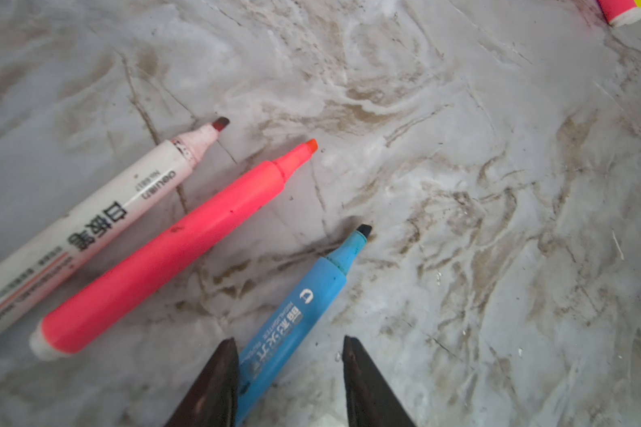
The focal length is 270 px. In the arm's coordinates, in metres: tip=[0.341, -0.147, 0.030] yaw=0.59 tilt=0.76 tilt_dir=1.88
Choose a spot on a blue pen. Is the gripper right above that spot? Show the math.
Blue pen: pixel (275, 343)
Spot straight below the gripper: (288, 356)
Offset right in the image ≈ -0.004 m
Offset up in the image ≈ 0.004 m
Image right, in the arm's axes = (cos(yaw), sin(yaw)) = (cos(0.59), sin(0.59)) = (0.831, 0.556)
Image up, in the arm's axes = (-sin(yaw), cos(yaw)) = (-0.556, 0.831)
Move = offset right × image right + offset up × image up = -0.004 × (0.831, 0.556) + 0.004 × (-0.556, 0.831) = (-0.006, 0.001) m
Target = tip + move = (0.341, -0.147) + (-0.006, 0.001) = (0.335, -0.146) m
Distance to move = √((-0.006)² + 0.001²) = 0.006 m
Lined up (within 0.02 m)? 0.006 < 0.02, so yes
